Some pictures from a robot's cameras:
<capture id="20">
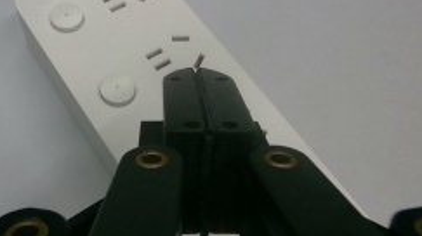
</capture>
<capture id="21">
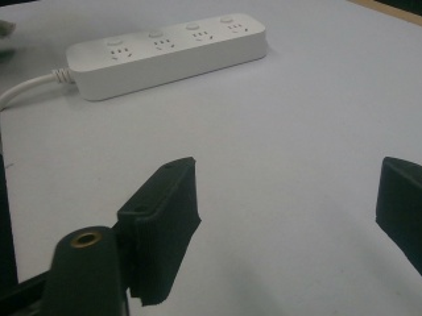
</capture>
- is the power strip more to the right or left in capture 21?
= left
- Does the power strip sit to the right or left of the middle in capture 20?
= left
